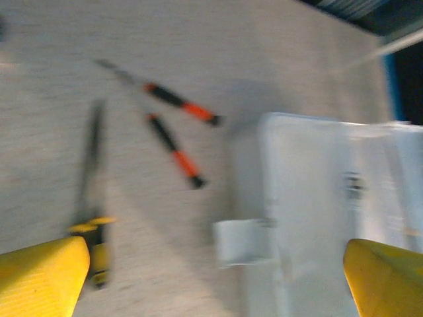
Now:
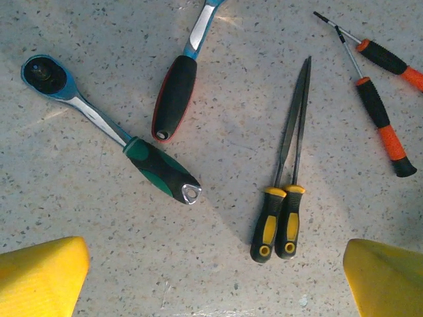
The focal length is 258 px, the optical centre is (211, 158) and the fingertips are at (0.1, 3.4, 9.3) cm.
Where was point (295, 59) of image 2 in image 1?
[84, 101]
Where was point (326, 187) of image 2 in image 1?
[134, 211]
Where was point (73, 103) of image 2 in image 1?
out of view
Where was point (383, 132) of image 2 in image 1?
[178, 155]
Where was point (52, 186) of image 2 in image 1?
out of view
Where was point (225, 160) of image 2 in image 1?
[20, 207]
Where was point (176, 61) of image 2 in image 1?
out of view
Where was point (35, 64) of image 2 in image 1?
out of view
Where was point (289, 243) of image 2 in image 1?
[98, 274]
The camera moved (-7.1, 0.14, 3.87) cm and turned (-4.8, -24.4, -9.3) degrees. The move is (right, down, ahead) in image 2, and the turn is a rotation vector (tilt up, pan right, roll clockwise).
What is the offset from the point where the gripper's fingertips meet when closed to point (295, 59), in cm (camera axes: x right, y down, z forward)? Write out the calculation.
In image 1: (84, 101)
Lens distortion: small
Corrected for the turn = (84, 101) rotated by (4.8, 24.4, 9.3) degrees = (212, 75)
Disparity in x = 212 − 295 = -83 px
Pixels from centre = 212 − 211 = 1 px
Depth = (focal length × move right − pixels from centre × move ahead) / disparity = (258 × (-7.1) − 1 × 3.87) / (-83) = (-1831.8 − 3.87) / (-83) = -1835.67 / (-83) = 22.1 cm
Right of the camera = (x − centre x) × depth / focal length = (295 − 211) × 22.1 / 258 = 7.2 cm
Down from the camera = (y − centre y) × depth / focal length = (59 − 158) × 22.1 / 258 = -8.5 cm
Offset = (right, down, depth) − fingertips = (7.2, -8.5, 22.1) − (0.1, 3.4, 9.3) = (7.1, -11.9, 12.8) cm
Is that point where the fingertips would close? no
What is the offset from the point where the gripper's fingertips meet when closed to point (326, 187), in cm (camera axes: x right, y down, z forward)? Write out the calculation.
In image 1: (134, 211)
Lens distortion: small
Corrected for the turn = (134, 211) rotated by (4.8, 24.4, 9.3) degrees = (241, 183)
Disparity in x = 241 − 326 = -85 px
Pixels from centre = 241 − 211 = 30 px
Depth = (focal length × move right − pixels from centre × move ahead) / disparity = (258 × (-7.1) − 30 × 3.87) / (-85) = (-1831.8 − 116.1) / (-85) = -1947.9 / (-85) = 22.9 cm
Right of the camera = (x − centre x) × depth / focal length = (326 − 211) × 22.9 / 258 = 10.2 cm
Down from the camera = (y − centre y) × depth / focal length = (187 − 158) × 22.9 / 258 = 2.6 cm
Offset = (right, down, depth) − fingertips = (10.2, 2.6, 22.9) − (0.1, 3.4, 9.3) = (10.1, -0.8, 13.6) cm
Is that point where the fingertips would close? no
